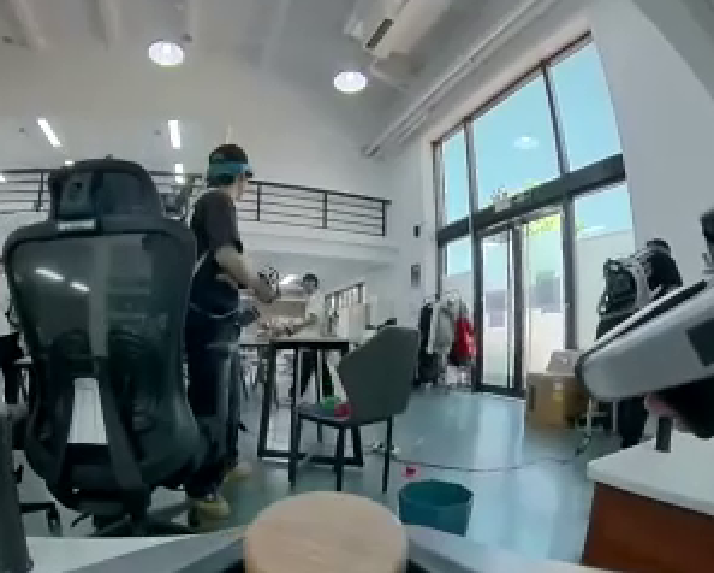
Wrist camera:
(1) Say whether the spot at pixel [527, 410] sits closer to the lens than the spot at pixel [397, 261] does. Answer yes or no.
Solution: Yes.
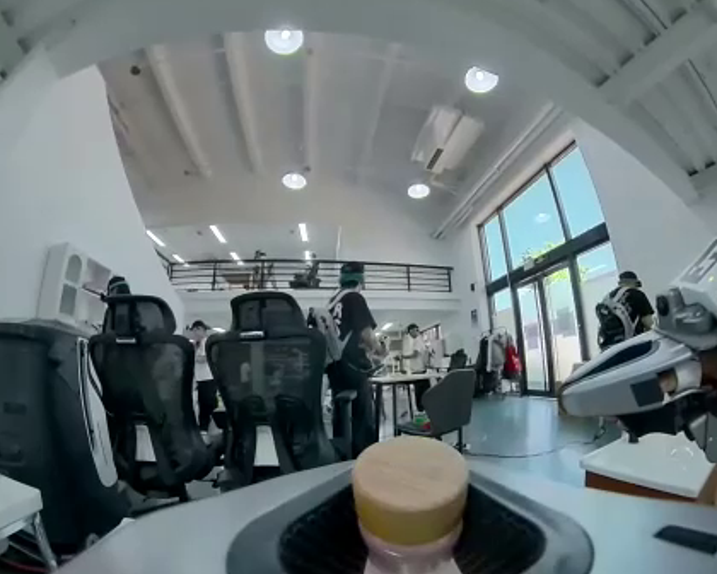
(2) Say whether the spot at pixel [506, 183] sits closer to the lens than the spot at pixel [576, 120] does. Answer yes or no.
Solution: No.
